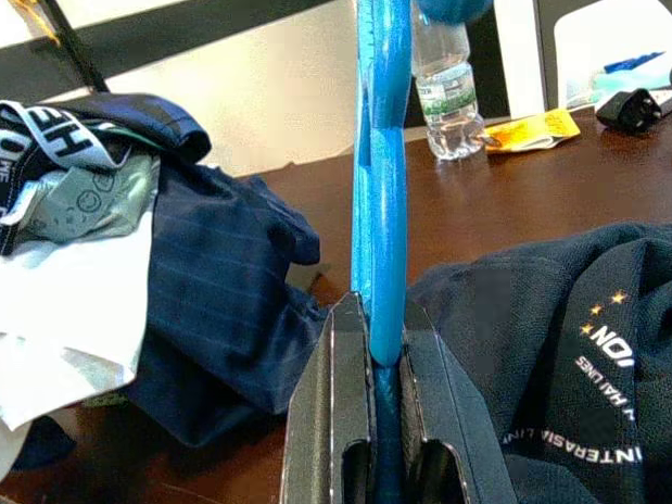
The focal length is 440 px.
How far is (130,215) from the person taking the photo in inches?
11.46

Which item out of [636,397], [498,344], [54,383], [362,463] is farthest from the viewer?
[54,383]

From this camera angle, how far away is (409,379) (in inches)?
3.00

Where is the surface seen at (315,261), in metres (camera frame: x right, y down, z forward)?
(-0.019, 0.009, 0.423)

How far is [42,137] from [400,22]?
0.271 m

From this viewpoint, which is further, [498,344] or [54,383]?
[54,383]

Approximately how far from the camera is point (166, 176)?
1.097ft

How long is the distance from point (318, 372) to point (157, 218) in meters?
0.258

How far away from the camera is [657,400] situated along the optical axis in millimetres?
141

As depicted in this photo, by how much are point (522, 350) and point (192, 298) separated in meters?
0.199

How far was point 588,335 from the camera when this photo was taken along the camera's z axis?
0.157 m

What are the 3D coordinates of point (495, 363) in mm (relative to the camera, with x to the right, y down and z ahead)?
(63, 44, 173)

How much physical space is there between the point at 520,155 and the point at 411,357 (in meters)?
0.558

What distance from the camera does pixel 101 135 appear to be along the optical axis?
0.301m

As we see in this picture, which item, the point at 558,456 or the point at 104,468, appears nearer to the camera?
the point at 558,456

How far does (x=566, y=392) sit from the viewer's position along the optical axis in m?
0.155

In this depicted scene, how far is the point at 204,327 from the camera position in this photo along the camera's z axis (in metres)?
0.276

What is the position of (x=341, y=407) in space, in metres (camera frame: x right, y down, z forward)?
(0.001, 0.025, 0.071)

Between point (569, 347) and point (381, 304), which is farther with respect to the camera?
point (569, 347)

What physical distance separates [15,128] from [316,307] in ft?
0.773

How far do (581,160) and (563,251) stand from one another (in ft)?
1.217

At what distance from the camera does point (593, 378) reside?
0.148 m

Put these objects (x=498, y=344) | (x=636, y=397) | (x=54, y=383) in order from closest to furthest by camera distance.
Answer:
1. (x=636, y=397)
2. (x=498, y=344)
3. (x=54, y=383)
